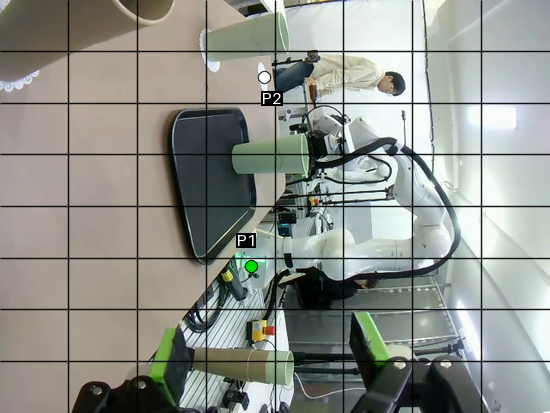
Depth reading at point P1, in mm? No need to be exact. approximately 1059 millimetres
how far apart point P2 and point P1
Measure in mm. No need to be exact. approximately 638 millimetres
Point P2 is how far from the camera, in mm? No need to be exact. approximately 961 millimetres
